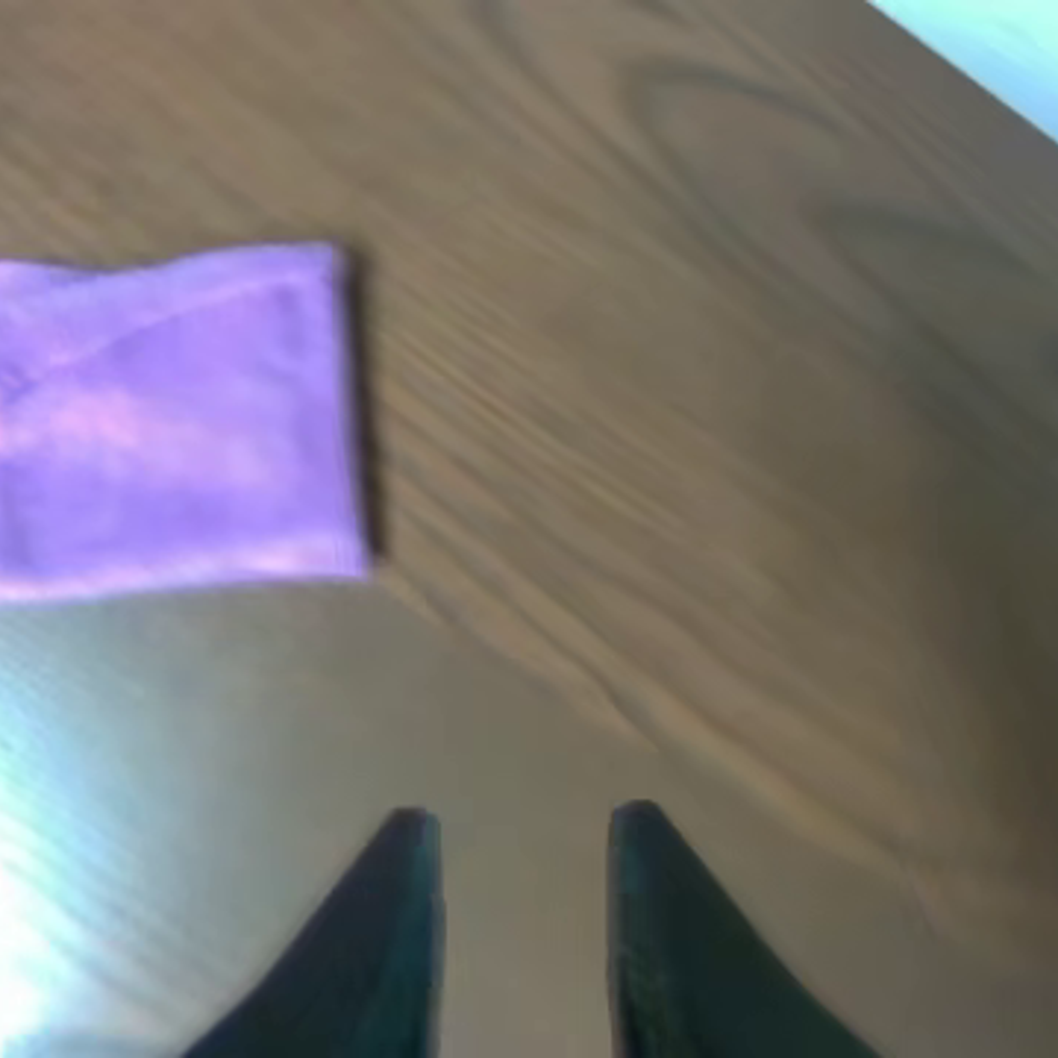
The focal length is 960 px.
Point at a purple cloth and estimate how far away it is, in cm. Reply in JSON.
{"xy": [104, 430], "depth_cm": 35.8}
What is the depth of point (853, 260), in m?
0.430
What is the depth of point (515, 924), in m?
0.376
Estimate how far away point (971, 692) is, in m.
0.424
